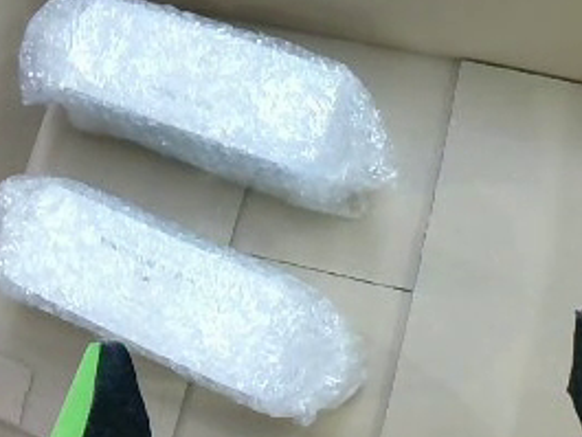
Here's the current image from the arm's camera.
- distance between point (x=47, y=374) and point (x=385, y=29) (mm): 249
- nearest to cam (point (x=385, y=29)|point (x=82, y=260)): point (x=82, y=260)
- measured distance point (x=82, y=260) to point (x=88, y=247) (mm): 6
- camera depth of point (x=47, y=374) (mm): 398
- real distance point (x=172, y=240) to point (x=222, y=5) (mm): 147
